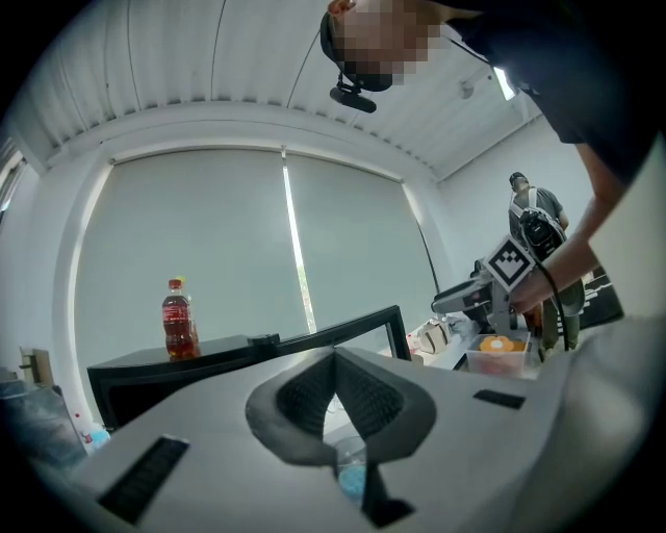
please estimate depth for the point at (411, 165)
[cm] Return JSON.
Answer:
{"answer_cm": 194.3}
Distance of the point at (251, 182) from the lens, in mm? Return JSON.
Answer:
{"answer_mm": 1094}
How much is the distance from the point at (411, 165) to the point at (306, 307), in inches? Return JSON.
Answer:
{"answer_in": 96.8}
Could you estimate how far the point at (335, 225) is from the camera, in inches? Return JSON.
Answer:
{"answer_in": 52.2}
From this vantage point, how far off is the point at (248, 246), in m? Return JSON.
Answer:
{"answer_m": 0.971}
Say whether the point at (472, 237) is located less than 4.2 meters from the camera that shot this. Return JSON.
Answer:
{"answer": true}
